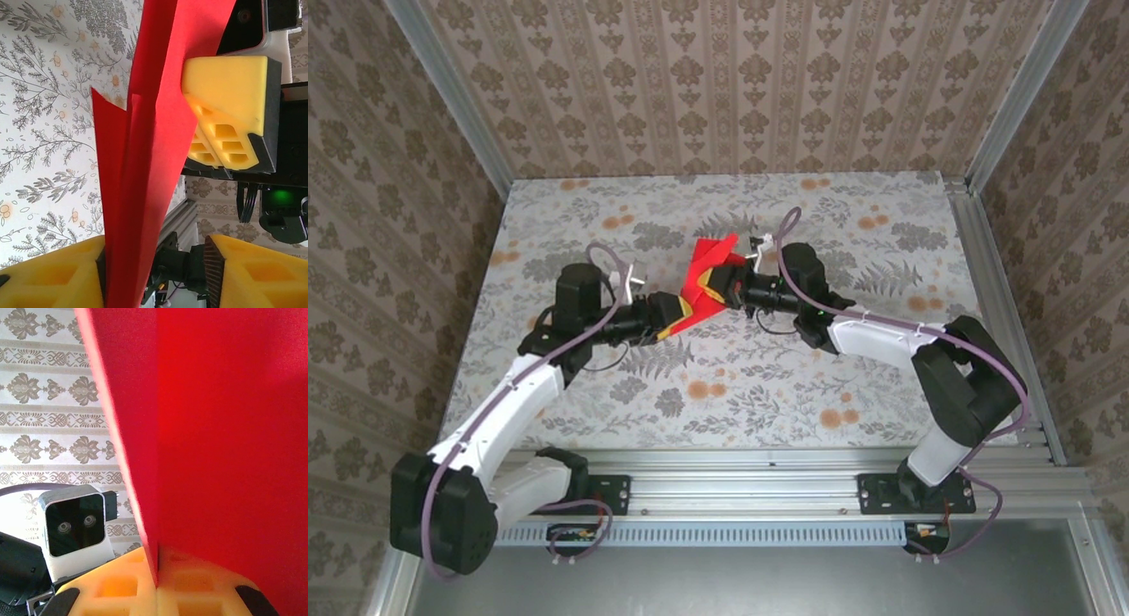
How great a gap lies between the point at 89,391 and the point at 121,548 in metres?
0.41

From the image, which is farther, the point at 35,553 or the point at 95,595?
the point at 35,553

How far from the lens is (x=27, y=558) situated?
0.23 meters

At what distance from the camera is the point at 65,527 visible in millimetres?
179

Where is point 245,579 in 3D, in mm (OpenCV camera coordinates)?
(24, 31, 66)

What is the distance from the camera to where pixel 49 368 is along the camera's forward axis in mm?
578

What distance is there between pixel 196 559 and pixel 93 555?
14.3cm

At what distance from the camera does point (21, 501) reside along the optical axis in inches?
23.16

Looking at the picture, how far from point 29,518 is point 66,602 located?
0.61 metres

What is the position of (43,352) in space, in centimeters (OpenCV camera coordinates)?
(-25.4, -25.3, 57.0)

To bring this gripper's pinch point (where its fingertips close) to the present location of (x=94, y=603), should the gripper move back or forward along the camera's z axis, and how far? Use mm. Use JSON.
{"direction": "back", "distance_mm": 36}

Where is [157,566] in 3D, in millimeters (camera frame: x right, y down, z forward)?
(1, 30, 72)

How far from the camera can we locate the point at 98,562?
0.671 ft

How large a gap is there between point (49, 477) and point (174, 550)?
0.59 metres

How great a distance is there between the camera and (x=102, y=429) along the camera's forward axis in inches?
24.32

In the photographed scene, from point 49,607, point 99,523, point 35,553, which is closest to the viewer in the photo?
point 49,607

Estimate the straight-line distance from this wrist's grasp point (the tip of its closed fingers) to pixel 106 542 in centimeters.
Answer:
11.8

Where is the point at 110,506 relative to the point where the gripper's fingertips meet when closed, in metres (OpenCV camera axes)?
(-0.035, -0.001, 0.102)

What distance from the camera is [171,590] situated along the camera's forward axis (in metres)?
0.06

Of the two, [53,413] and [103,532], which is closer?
[103,532]

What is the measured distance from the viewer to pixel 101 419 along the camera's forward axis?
0.61 meters

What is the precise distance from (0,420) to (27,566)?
46.5cm

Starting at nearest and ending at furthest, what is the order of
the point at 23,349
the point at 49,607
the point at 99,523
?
the point at 49,607 → the point at 99,523 → the point at 23,349

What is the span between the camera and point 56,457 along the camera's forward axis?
607 millimetres

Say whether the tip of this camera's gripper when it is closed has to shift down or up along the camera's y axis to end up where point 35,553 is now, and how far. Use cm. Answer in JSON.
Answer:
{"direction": "down", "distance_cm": 5.1}

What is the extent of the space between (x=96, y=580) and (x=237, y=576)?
0.04 meters

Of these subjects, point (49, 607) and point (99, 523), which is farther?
point (99, 523)
